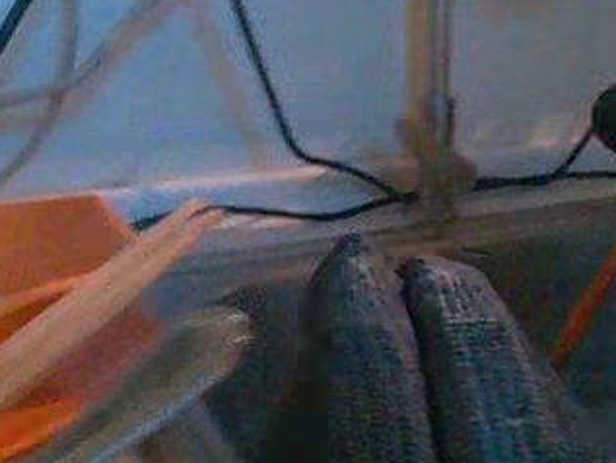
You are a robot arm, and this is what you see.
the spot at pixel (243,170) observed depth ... 53.9 centimeters
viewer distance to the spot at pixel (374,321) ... 7.5 centimeters
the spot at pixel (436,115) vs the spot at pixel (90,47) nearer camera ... The spot at pixel (90,47)
